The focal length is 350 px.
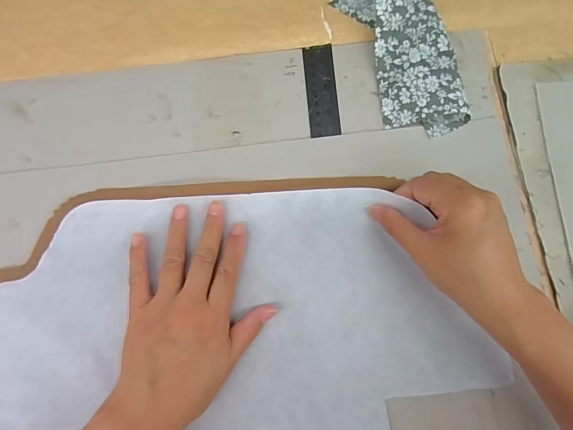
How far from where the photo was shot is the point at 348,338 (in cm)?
29.7

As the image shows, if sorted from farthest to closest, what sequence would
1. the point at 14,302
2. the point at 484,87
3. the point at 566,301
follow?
the point at 484,87 → the point at 566,301 → the point at 14,302

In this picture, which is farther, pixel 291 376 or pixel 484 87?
pixel 484 87

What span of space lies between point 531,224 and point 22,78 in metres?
0.476

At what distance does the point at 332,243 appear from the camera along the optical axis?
0.999 feet

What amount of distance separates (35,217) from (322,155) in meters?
0.251

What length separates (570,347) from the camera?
0.231 meters

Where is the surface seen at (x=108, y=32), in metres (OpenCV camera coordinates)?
(-0.162, -0.166, 0.320)

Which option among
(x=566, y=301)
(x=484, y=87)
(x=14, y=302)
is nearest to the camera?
(x=14, y=302)

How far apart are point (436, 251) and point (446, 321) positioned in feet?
0.294

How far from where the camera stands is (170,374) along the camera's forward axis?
0.243 meters

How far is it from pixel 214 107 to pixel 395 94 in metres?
0.169

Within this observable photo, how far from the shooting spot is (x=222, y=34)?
32.8 cm

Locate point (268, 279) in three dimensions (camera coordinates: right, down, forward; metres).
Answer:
(-0.015, 0.055, 0.298)

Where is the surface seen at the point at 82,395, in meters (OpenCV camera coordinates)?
(-0.155, 0.138, 0.268)

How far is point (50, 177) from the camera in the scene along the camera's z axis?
30.0 cm

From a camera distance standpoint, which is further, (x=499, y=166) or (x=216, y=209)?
(x=499, y=166)

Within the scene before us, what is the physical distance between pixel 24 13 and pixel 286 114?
252mm

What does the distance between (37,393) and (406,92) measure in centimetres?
39.2

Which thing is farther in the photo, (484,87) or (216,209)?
(484,87)

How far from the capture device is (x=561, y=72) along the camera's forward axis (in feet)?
1.152

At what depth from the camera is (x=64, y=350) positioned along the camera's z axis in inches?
10.73

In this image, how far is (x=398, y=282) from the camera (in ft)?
1.006
